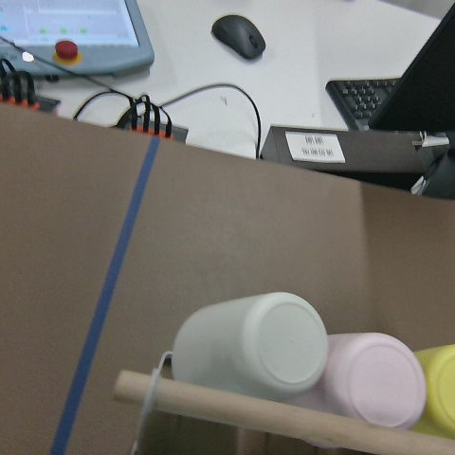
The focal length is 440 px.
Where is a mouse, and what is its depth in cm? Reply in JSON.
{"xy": [235, 30], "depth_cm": 76.5}
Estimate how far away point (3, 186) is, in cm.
41.3
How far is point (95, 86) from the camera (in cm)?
64.1
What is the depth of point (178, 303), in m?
0.399
